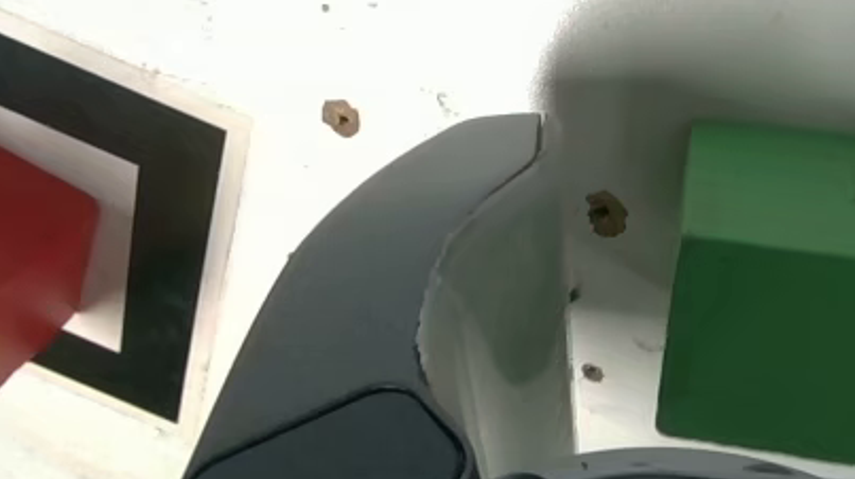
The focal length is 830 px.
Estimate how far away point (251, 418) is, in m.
0.07
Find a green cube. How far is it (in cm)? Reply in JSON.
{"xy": [811, 295], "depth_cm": 11.6}
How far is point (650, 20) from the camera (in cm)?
14.3
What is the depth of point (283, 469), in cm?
6.9
